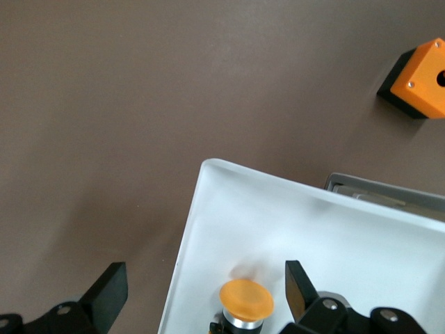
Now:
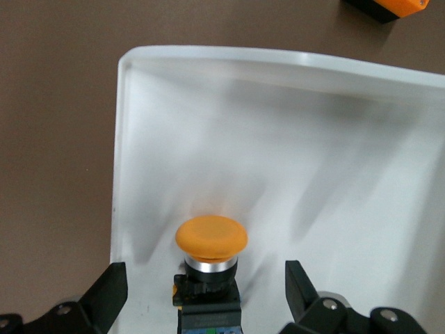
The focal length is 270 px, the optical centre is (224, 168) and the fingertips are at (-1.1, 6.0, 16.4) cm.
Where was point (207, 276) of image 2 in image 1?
[238, 330]
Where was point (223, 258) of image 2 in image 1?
[252, 319]
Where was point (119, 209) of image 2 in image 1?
[181, 263]
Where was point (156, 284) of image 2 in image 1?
[195, 327]
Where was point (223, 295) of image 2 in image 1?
out of view
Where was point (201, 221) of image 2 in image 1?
[240, 283]
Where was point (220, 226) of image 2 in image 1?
[254, 292]
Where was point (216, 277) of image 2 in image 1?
[246, 332]
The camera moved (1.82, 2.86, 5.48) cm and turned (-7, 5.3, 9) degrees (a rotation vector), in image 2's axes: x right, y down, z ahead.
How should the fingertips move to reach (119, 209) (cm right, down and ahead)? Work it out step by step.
Same point in image 1: (181, 263)
Lens distortion: small
With the camera's turn undone = (181, 263) rotated by (7, -5.3, -9) degrees = (170, 236)
Disparity in x = 170 − 119 = 51 px
Pixels from centre = 170 − 224 = -54 px
Depth = (focal length × move right − pixels from centre × move ahead) ÷ disparity = (270 × 1.82 − (-54) × 5.48) ÷ 51 = (491.4 − (-295.92)) ÷ 51 = 787.32 ÷ 51 = 15.4 cm
Right of the camera = (x − centre x) × depth ÷ focal length = (119 − 224) × 15.4 ÷ 270 = -6.0 cm
Down from the camera = (y − centre y) × depth ÷ focal length = (209 − 168) × 15.4 ÷ 270 = 2.3 cm
Offset = (right, down, depth) − fingertips = (-6.0, 2.3, 15.4) − (-1.1, 6.0, 16.4) = (-4.9, -3.7, -1.0) cm
Between the fingers? no
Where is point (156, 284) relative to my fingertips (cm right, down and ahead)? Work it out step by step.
Same point in image 1: (195, 327)
Lens distortion: small
With the camera's turn undone = (195, 327) rotated by (7, -5.3, -9) degrees = (194, 291)
Disparity in x = 194 − 156 = 38 px
Pixels from centre = 194 − 224 = -30 px
Depth = (focal length × move right − pixels from centre × move ahead) ÷ disparity = (270 × 1.82 − (-30) × 5.48) ÷ 38 = (491.4 − (-164.4)) ÷ 38 = 655.8 ÷ 38 = 17.3 cm
Right of the camera = (x − centre x) × depth ÷ focal length = (156 − 224) × 17.3 ÷ 270 = -4.4 cm
Down from the camera = (y − centre y) × depth ÷ focal length = (284 − 168) × 17.3 ÷ 270 = 7.4 cm
Offset = (right, down, depth) − fingertips = (-4.4, 7.4, 17.3) − (-1.1, 6.0, 16.4) = (-3.3, 1.4, 0.9) cm
Between the fingers? maybe
